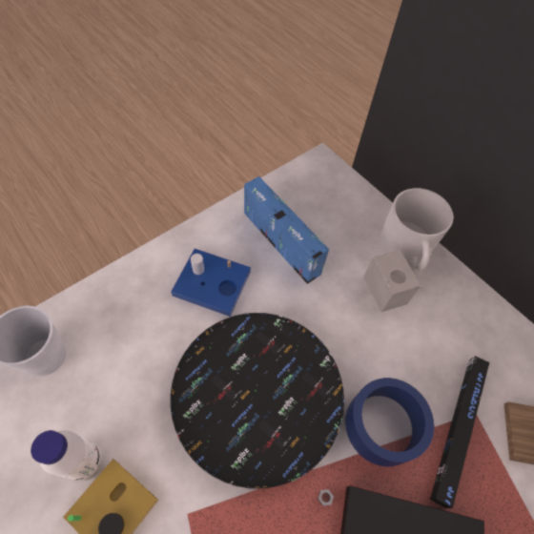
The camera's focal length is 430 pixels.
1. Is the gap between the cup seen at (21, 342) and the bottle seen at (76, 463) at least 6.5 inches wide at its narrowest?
No
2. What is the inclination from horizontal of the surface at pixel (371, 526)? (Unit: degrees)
0°
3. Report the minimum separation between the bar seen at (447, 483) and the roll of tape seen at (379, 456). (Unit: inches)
1.2 inches
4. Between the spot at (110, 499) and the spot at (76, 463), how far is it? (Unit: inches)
3.1 inches
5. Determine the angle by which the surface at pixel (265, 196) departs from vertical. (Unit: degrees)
89°
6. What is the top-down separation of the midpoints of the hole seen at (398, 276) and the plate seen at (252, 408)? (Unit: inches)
9.7 inches
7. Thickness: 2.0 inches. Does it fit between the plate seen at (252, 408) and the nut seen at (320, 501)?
No
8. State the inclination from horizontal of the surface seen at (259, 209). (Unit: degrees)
89°
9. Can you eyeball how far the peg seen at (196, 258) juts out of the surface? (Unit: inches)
1.2 inches
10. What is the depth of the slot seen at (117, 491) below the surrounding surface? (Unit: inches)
0.4 inches
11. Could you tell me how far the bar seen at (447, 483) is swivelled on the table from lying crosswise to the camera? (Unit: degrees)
63°
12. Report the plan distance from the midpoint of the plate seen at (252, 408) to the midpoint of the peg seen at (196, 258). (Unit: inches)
8.0 inches
